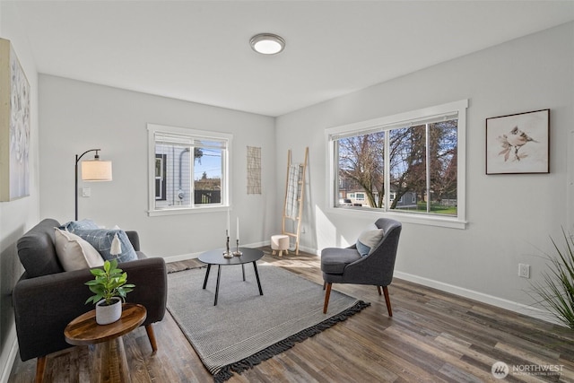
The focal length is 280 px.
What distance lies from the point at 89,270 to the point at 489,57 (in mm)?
3832

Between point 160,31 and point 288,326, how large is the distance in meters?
2.75

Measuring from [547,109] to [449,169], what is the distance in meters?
0.96

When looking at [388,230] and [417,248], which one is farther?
[417,248]

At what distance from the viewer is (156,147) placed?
428cm

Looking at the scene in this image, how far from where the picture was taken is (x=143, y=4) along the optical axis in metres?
2.09

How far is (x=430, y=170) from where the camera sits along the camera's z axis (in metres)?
3.34

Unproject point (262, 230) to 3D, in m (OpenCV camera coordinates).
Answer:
(-0.47, 0.76, 5.44)

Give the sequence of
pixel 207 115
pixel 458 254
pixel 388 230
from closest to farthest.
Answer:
pixel 388 230
pixel 458 254
pixel 207 115

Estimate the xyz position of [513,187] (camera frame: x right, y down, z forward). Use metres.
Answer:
(2.12, -0.03, 2.65)

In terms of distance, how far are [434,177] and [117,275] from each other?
326cm

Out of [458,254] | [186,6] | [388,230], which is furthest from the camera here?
[458,254]

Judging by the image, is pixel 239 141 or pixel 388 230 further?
pixel 239 141

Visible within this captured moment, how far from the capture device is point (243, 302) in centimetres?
286

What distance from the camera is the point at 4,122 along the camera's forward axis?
1.51 meters

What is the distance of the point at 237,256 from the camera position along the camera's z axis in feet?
9.80

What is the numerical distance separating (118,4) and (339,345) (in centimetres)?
302

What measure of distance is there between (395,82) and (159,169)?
3555mm

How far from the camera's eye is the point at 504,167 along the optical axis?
268 centimetres

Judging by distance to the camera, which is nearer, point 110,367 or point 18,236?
point 110,367

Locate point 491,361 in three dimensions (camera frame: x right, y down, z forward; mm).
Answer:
(1382, 1154, 1918)

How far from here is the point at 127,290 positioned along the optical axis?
5.58 feet

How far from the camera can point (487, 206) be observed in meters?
2.82
